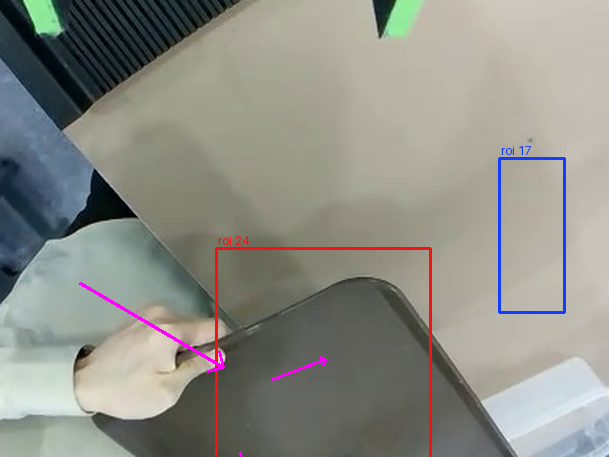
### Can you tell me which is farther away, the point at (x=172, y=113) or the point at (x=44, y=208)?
The point at (x=44, y=208).

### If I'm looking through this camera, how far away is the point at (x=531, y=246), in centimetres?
67.1 centimetres.

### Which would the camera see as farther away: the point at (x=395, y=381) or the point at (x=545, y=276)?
The point at (x=545, y=276).

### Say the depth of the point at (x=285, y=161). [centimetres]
57.9 centimetres.

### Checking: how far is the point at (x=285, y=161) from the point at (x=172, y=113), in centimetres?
12.6 centimetres.

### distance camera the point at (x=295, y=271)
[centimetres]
65.5 centimetres.

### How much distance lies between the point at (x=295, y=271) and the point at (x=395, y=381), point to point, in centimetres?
21.8 centimetres.

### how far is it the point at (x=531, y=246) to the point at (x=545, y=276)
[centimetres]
6.0 centimetres.

